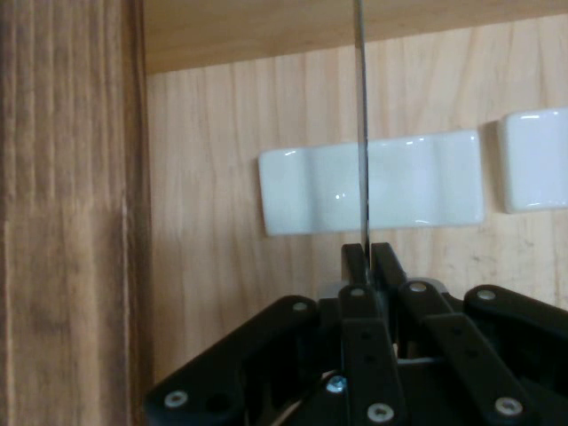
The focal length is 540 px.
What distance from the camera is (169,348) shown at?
0.29 meters

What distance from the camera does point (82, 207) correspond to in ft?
0.62

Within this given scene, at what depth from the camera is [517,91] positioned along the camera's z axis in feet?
0.83

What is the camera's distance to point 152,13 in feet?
0.78

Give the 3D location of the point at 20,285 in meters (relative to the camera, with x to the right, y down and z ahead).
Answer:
(-0.094, 0.026, 0.193)

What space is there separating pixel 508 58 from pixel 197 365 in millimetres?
214

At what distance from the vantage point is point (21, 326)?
19.2 cm

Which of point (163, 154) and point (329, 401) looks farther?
point (163, 154)

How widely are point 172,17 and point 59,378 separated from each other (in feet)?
0.52

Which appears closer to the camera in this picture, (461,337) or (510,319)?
(461,337)

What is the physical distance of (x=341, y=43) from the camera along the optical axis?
10.76 inches

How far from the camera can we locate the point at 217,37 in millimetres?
265

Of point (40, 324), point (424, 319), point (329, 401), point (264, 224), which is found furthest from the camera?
point (264, 224)

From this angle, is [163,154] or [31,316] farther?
[163,154]

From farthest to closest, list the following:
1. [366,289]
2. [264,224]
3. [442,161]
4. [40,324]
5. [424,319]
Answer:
[264,224]
[442,161]
[40,324]
[366,289]
[424,319]

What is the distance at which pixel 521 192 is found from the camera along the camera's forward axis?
0.24 metres

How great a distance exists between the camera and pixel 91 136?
7.49 inches

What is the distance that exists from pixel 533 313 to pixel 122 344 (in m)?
0.13

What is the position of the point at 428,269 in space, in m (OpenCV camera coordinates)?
(0.069, 0.028, 0.260)

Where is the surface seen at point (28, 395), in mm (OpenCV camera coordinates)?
(-90, 64, 190)

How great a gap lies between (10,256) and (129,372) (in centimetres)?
6.2

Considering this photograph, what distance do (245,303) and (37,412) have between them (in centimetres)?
11.7

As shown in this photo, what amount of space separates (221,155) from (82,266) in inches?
4.73
